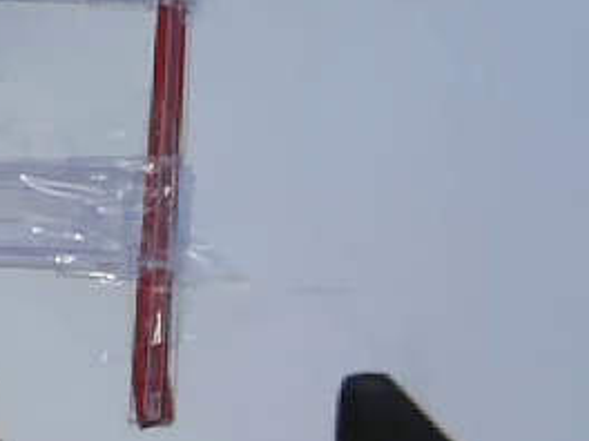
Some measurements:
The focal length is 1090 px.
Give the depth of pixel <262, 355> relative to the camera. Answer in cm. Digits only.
30.9
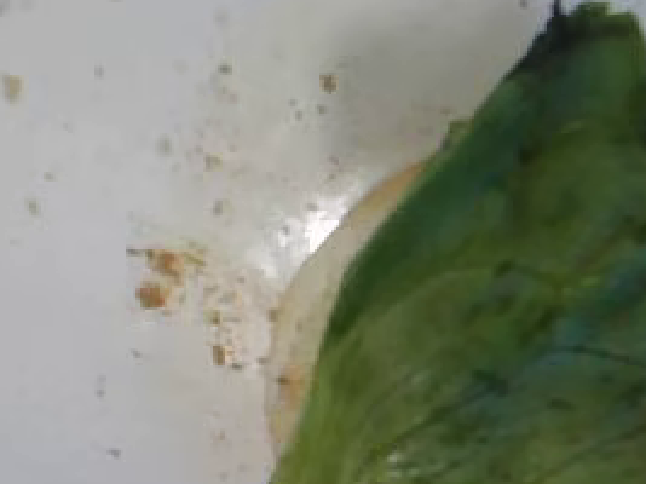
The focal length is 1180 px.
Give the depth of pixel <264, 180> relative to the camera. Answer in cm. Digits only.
20.6
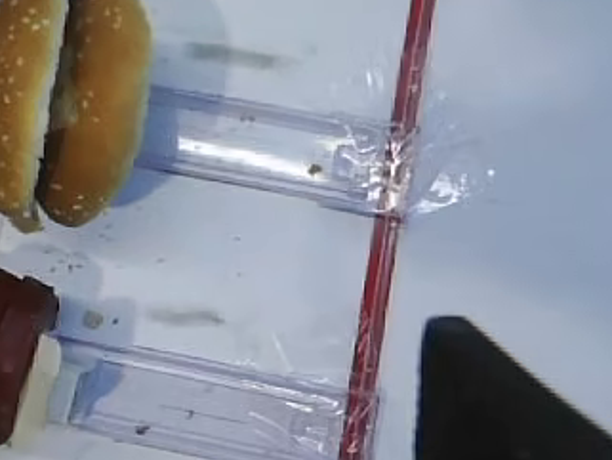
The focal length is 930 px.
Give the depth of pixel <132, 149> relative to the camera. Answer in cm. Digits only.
31.2
